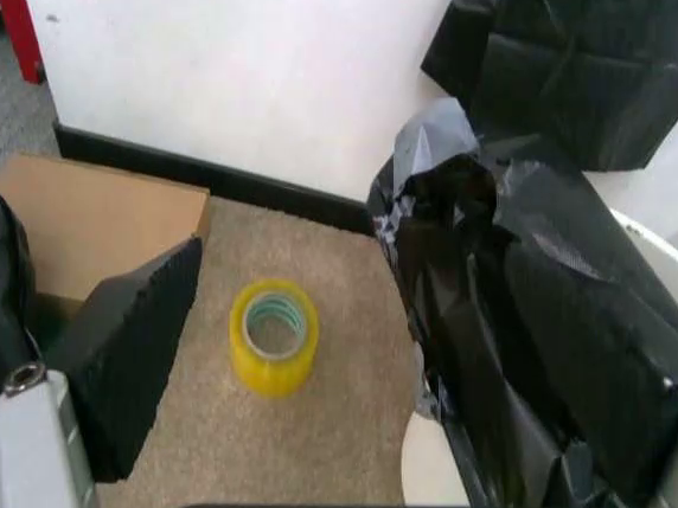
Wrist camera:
**Question:** Quick one: depth of point x=594, y=120? Use a full sentence.
**Answer:** The distance between the camera and point x=594, y=120 comes out to 50.6 cm.

**Question:** Quick one: depth of point x=397, y=71? Use a full sentence.
**Answer:** The distance between the camera and point x=397, y=71 comes out to 55.0 cm.

**Question:** Quick one: depth of point x=300, y=457? Use a full sentence.
**Answer:** The distance between the camera and point x=300, y=457 comes out to 48.1 cm.

**Question:** Quick one: depth of point x=548, y=214? Use a full sentence.
**Answer:** The distance between the camera and point x=548, y=214 comes out to 23.9 cm.

**Question:** Quick one: depth of point x=204, y=480? Use a full sentence.
**Answer:** The distance between the camera and point x=204, y=480 comes out to 44.2 cm.

**Question:** Quick one: depth of point x=125, y=31? Use a full sentence.
**Answer:** The distance between the camera and point x=125, y=31 comes out to 53.9 cm.

**Question:** Check whether the distance from the camera to point x=474, y=405 is below 50 cm. Answer yes or no.
**Answer:** Yes

